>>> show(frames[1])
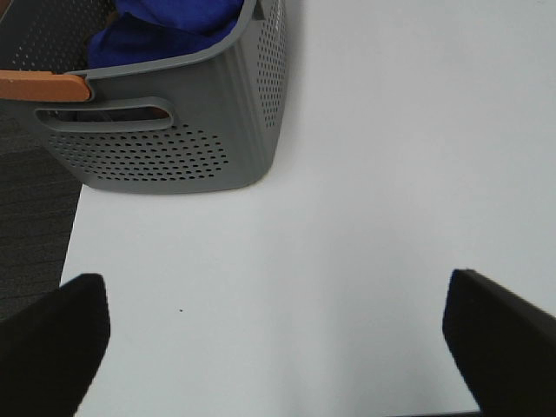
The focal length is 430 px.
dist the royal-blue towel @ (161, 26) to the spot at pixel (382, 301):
14 inches
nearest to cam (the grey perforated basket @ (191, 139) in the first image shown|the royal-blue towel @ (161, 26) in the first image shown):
The grey perforated basket
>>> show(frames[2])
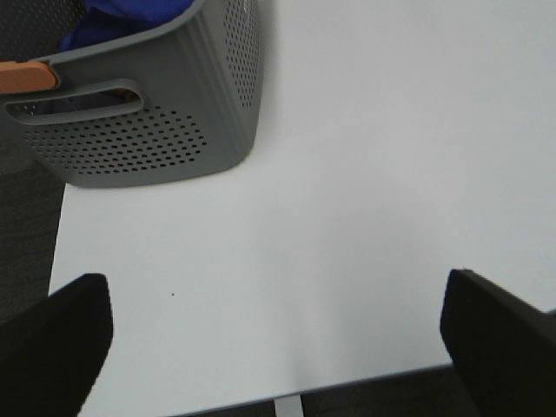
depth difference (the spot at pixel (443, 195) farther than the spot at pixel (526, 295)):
2 inches
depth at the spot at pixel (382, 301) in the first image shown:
15 inches
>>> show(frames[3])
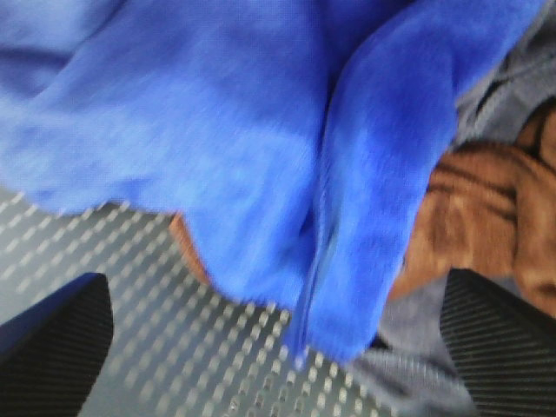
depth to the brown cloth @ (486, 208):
8 inches
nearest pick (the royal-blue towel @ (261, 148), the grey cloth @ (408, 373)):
The royal-blue towel
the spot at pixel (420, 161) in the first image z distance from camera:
18 inches
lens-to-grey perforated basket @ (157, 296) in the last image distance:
10 inches
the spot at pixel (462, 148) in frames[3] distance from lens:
8 inches
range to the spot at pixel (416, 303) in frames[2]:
14 inches
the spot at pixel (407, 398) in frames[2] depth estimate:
35 inches
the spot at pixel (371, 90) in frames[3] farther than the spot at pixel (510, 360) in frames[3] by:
3 inches
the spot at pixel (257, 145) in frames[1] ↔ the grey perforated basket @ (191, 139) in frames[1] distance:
3 inches
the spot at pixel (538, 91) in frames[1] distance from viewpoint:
19 inches
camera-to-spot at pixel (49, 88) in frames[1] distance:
13 inches
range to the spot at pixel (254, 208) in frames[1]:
18 inches
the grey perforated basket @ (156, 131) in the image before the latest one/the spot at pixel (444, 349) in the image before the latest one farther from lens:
The grey perforated basket @ (156, 131) in the image before the latest one
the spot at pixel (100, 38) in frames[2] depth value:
19 inches
